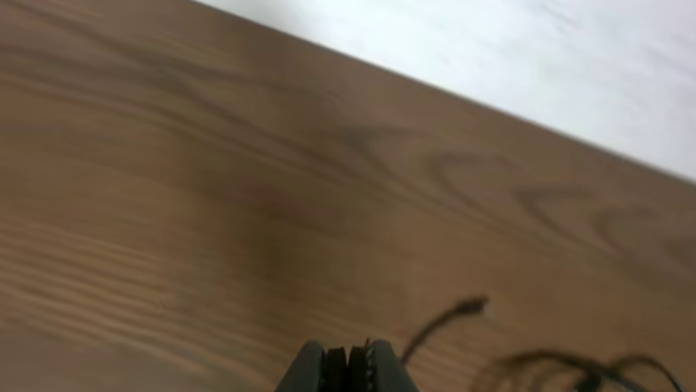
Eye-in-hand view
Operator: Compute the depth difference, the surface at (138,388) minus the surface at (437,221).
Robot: Roughly -12.4 cm.
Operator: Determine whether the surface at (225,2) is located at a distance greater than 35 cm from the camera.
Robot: yes
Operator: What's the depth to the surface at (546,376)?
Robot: Its depth is about 44.8 cm.
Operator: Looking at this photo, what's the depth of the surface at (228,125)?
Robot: The surface at (228,125) sits about 46.5 cm away.
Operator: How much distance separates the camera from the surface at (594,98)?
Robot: Approximately 51.1 cm.
